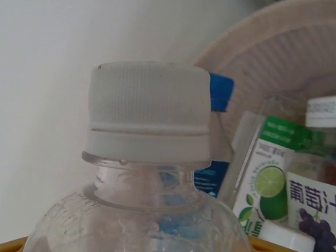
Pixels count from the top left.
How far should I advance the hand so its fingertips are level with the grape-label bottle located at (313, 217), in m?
0.065
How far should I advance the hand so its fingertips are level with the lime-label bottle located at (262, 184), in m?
0.099
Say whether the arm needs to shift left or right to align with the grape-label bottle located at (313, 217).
right
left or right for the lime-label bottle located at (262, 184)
right
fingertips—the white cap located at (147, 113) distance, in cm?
5.1
